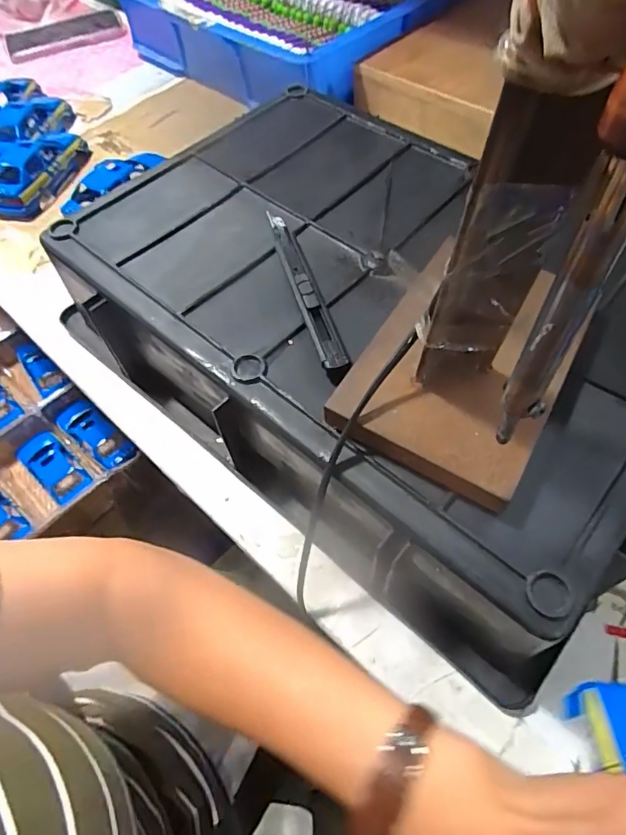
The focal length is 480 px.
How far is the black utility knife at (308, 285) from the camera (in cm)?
30.8
